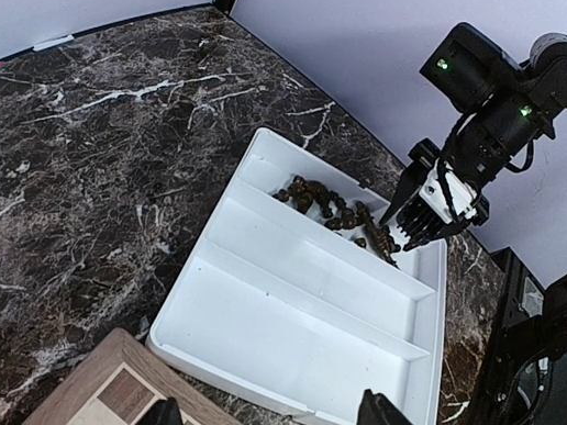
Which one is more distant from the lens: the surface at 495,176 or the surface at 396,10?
I'd go with the surface at 396,10.

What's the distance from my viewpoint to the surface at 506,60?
Roughly 26.0 centimeters from the viewpoint.

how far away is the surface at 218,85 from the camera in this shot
It's about 49.2 centimeters away.

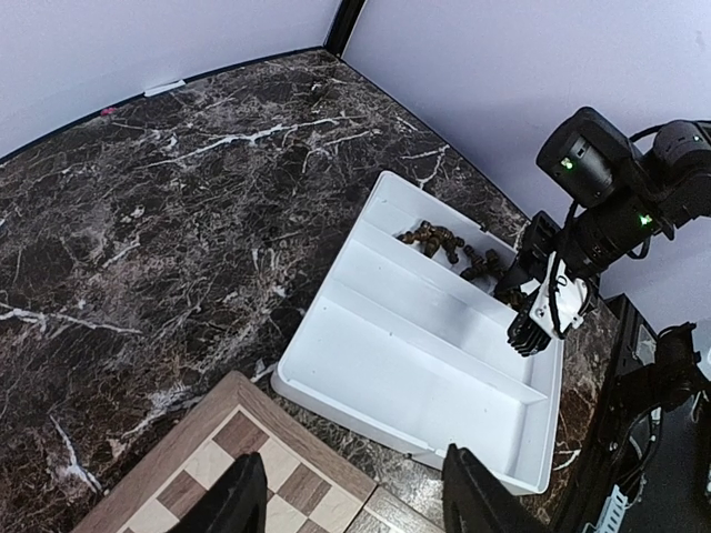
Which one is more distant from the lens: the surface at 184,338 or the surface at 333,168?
I'd go with the surface at 333,168.

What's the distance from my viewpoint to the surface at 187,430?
Roughly 23.8 centimeters from the viewpoint.

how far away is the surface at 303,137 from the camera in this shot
It's about 47.2 centimeters away.

